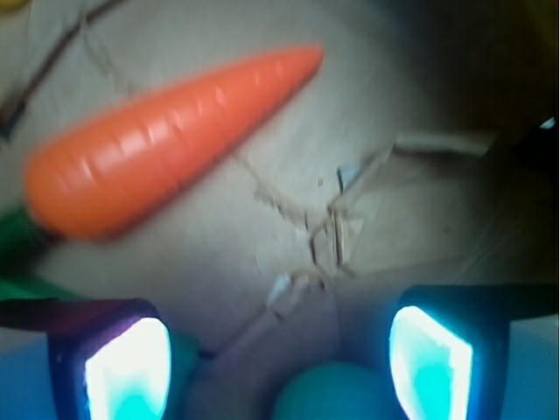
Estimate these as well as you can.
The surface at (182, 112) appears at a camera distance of 75 mm.
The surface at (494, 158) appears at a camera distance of 104 mm.
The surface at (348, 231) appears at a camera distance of 100 mm.
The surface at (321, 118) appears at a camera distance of 101 mm.
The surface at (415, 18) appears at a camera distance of 101 mm.
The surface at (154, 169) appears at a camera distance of 74 mm.
